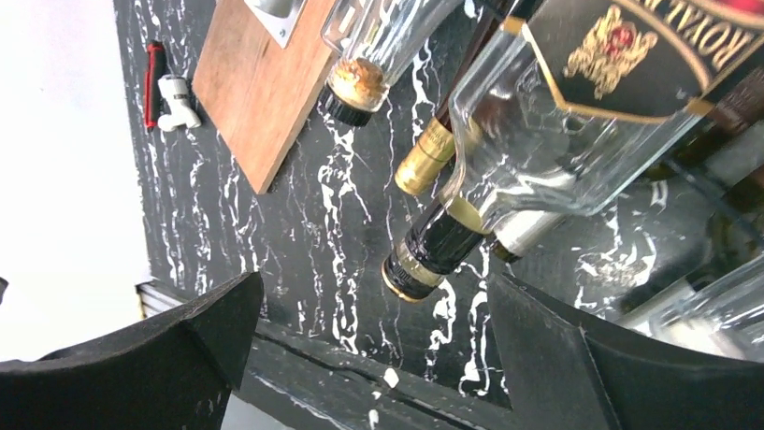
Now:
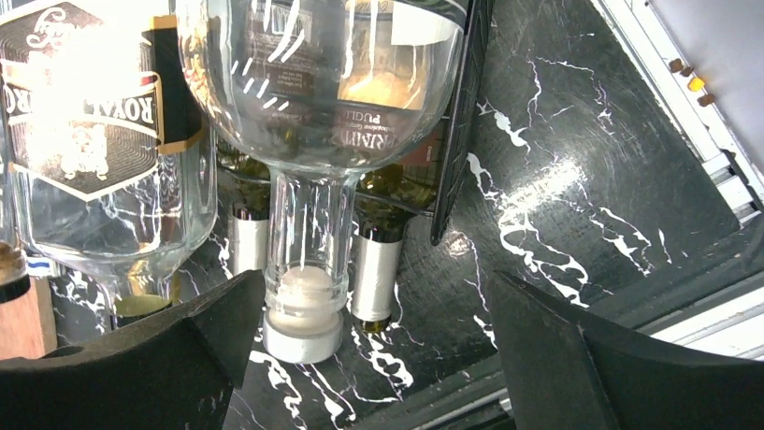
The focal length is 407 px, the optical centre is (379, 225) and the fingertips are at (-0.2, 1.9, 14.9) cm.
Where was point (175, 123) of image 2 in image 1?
[733, 81]
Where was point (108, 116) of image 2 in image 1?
[677, 30]
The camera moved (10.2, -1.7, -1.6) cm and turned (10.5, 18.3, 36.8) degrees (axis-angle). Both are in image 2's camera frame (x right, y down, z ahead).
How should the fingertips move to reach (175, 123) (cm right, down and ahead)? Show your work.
Same point in image 1: (733, 81)
Lens distortion: small
With the camera's turn undone = (733, 81) rotated by (-10.5, -18.3, -36.8) degrees = (445, 64)
Shift in x = 445 − 175 = 270 px
Pixels from centre = 445 − 379 = 66 px
Depth = (focal length × move right − pixels from centre × move ahead) / shift = (407 × 10.2 − 66 × (-1.6)) / 270 = (4151.4 − (-105.6)) / 270 = 4257 / 270 = 15.8 cm
Right of the camera = (x − centre x) × depth / focal length = (175 − 379) × 15.8 / 407 = -7.9 cm
Down from the camera = (y − centre y) × depth / focal length = (123 − 225) × 15.8 / 407 = -4.0 cm
From the fingertips = (right, down, depth) − fingertips = (-7.9, -4.0, 15.8) − (-0.2, 1.9, 14.9) = (-7.7, -5.9, 0.9) cm
Would closing now pinch that exact spot? no
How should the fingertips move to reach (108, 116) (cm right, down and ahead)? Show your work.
Same point in image 1: (677, 30)
Lens distortion: small
With the camera's turn undone = (677, 30) rotated by (-10.5, -18.3, -36.8) degrees = (387, 52)
Shift in x = 387 − 108 = 279 px
Pixels from centre = 387 − 379 = 8 px
Depth = (focal length × move right − pixels from centre × move ahead) / shift = (407 × 10.2 − 8 × (-1.6)) / 279 = (4151.4 − (-12.8)) / 279 = 4164.2 / 279 = 14.9 cm
Right of the camera = (x − centre x) × depth / focal length = (108 − 379) × 14.9 / 407 = -9.9 cm
Down from the camera = (y − centre y) × depth / focal length = (116 − 225) × 14.9 / 407 = -4.0 cm
From the fingertips = (right, down, depth) − fingertips = (-9.9, -4.0, 14.9) − (-0.2, 1.9, 14.9) = (-9.7, -5.9, 0.0) cm
Would closing now pinch that exact spot? no
